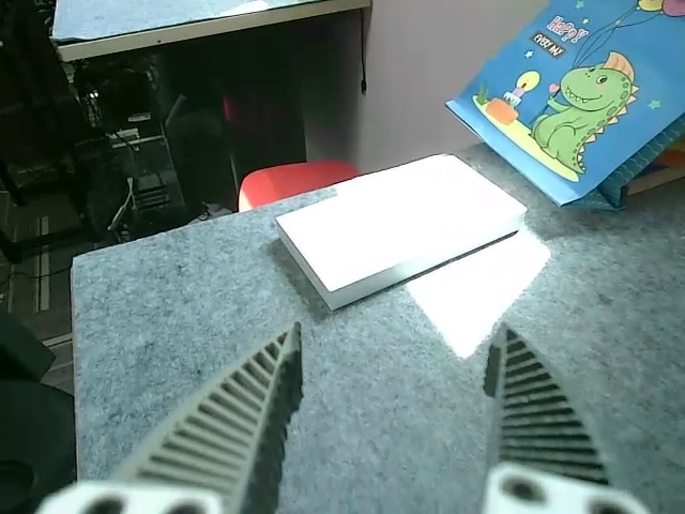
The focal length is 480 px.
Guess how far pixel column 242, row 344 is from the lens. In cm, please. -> About 34.1 centimetres
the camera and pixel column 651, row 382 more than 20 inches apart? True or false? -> False
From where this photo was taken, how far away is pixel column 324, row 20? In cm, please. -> About 104.5 centimetres
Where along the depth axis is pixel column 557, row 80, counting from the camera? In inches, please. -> About 17.7 inches
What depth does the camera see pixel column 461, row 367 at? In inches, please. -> About 12.6 inches
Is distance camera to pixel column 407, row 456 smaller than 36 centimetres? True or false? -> True
